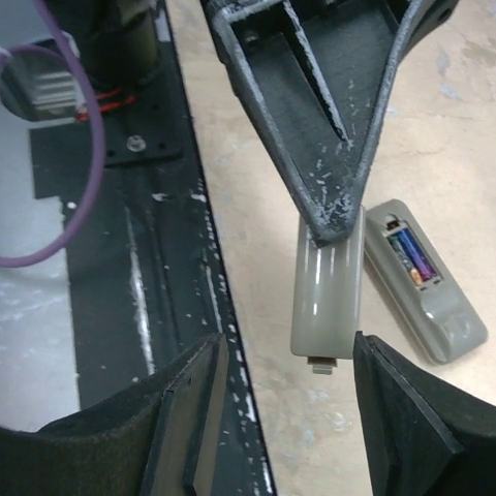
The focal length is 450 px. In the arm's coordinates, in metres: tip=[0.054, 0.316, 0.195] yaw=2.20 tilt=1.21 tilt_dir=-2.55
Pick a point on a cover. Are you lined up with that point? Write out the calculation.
Cover: pixel (326, 295)
Spot straight below the gripper: (288, 340)
Offset right in the picture ≈ 0.012 m
Offset up in the picture ≈ 0.015 m
Picture right, in the arm's axes = (cos(yaw), sin(yaw)) = (cos(2.20), sin(2.20)) = (-0.589, 0.808)
Picture up, in the arm's axes = (-sin(yaw), cos(yaw)) = (-0.808, -0.589)
Move = offset right * picture right + offset up * picture up = 0.012 * (-0.589, 0.808) + 0.015 * (-0.808, -0.589) = (-0.019, 0.001) m
New position = tip + move = (0.054, 0.316) + (-0.019, 0.001) = (0.035, 0.317) m
Length of the move = sqrt((-0.019)^2 + 0.001^2) = 0.019 m
Lined up (within 0.02 m)? 0.019 < 0.02, so yes
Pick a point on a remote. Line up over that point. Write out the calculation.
Remote: pixel (444, 320)
Spot straight below the gripper: (288, 340)
Offset right in the picture ≈ 0.128 m
Offset up in the picture ≈ 0.049 m
Picture right, in the arm's axes = (cos(yaw), sin(yaw)) = (cos(2.20), sin(2.20)) = (-0.589, 0.808)
Picture up, in the arm's axes = (-sin(yaw), cos(yaw)) = (-0.808, -0.589)
Move = offset right * picture right + offset up * picture up = 0.128 * (-0.589, 0.808) + 0.049 * (-0.808, -0.589) = (-0.115, 0.075) m
New position = tip + move = (0.054, 0.316) + (-0.115, 0.075) = (-0.061, 0.391) m
Length of the move = sqrt((-0.115)^2 + 0.075^2) = 0.137 m
Lined up already (within 0.02 m)? 0.137 >= 0.02, so no
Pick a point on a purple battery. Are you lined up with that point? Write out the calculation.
Purple battery: pixel (411, 256)
Spot straight below the gripper: (288, 340)
Offset right in the picture ≈ 0.108 m
Offset up in the picture ≈ 0.099 m
Picture right, in the arm's axes = (cos(yaw), sin(yaw)) = (cos(2.20), sin(2.20)) = (-0.589, 0.808)
Picture up, in the arm's axes = (-sin(yaw), cos(yaw)) = (-0.808, -0.589)
Move = offset right * picture right + offset up * picture up = 0.108 * (-0.589, 0.808) + 0.099 * (-0.808, -0.589) = (-0.144, 0.029) m
New position = tip + move = (0.054, 0.316) + (-0.144, 0.029) = (-0.090, 0.345) m
Length of the move = sqrt((-0.144)^2 + 0.029^2) = 0.147 m
Lined up (within 0.02 m)? 0.147 >= 0.02, so no
